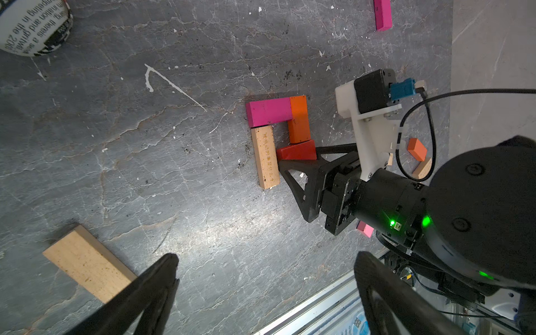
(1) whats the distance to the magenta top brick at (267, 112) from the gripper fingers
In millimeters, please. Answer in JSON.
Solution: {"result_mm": 178}
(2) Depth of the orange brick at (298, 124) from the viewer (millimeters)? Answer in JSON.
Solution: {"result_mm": 264}
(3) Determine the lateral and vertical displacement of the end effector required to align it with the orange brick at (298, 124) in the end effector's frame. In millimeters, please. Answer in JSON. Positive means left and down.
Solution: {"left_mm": -45, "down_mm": -10}
